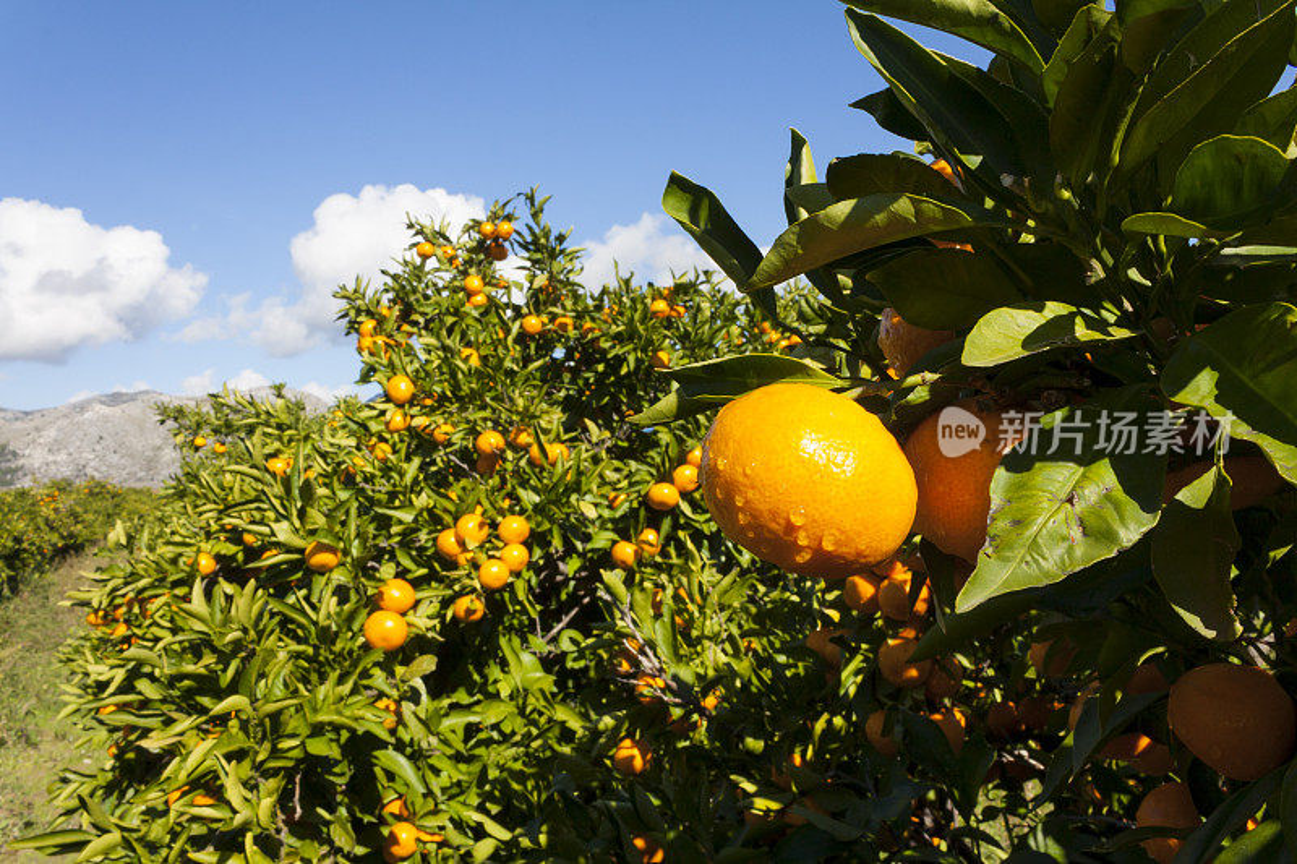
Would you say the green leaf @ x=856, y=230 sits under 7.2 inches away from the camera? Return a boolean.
False
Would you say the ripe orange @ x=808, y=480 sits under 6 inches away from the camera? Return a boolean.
False
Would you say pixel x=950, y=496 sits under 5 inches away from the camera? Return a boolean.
False
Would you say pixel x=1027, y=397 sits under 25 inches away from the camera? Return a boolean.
True
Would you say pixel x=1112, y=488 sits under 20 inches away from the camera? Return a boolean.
True
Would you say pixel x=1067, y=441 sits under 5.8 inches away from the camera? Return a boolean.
False
